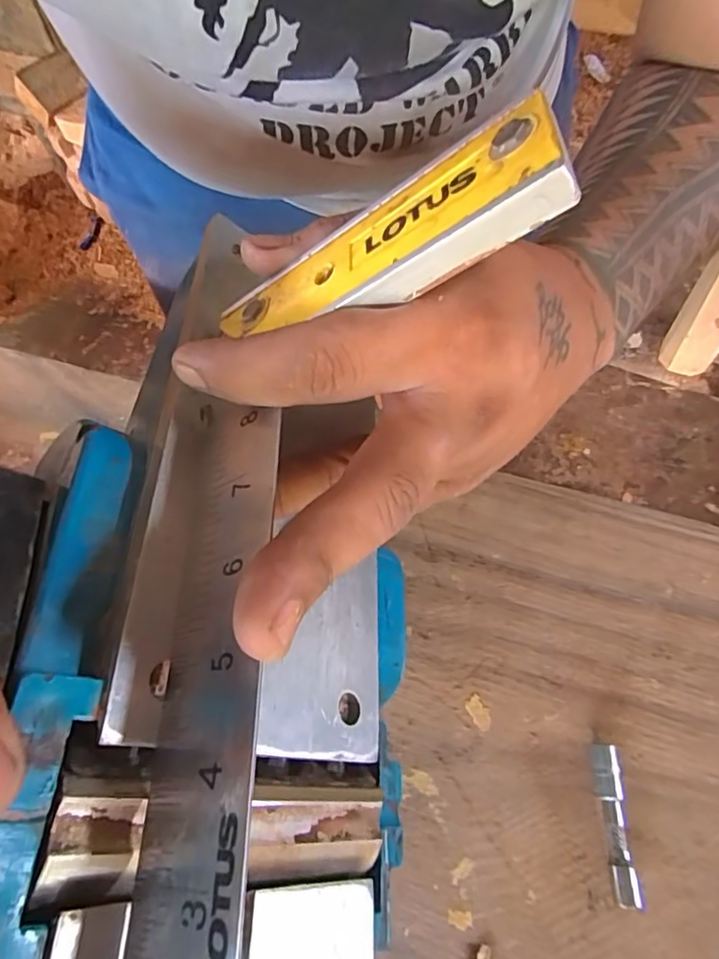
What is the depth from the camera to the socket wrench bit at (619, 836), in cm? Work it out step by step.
Edge pixels: (601, 743), (630, 909)
Actual span parallel to the image plane ≈ 7.5 cm
Span in the image = sqrt((630 - 601)^2 + (909 - 743)^2) = 169 px
Focal length ≈ 550 px
Distance from the camera = focal length * actual span / span in the image = 550 * 7.5 / 169 = 24.4 cm
